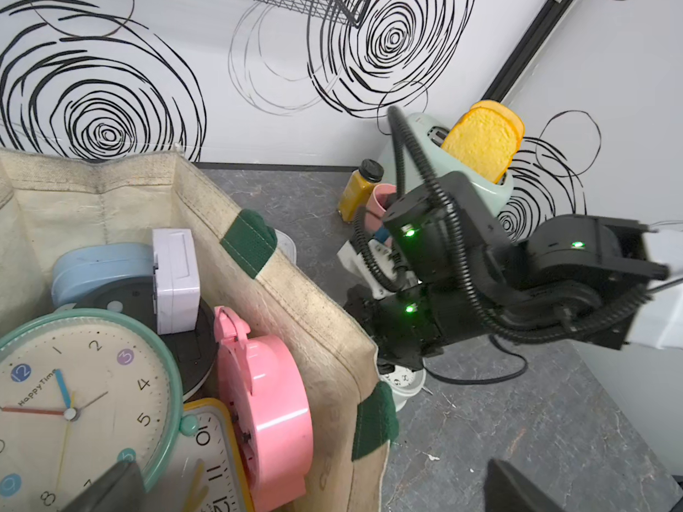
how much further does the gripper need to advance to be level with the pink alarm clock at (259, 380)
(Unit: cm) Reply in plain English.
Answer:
The gripper's remaining advance to be level with the pink alarm clock at (259, 380) is 11.6 cm.
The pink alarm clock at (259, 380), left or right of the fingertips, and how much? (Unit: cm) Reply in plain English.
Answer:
Laterally, the pink alarm clock at (259, 380) lies away from the gripper tips by 3.4 cm left.
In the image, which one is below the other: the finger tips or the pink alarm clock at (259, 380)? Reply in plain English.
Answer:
In the image, the finger tips are below the pink alarm clock at (259, 380).
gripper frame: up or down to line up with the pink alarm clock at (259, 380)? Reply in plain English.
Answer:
In the gripper's own frame, pointing straight at the pink alarm clock at (259, 380) requires the gripper to move down.
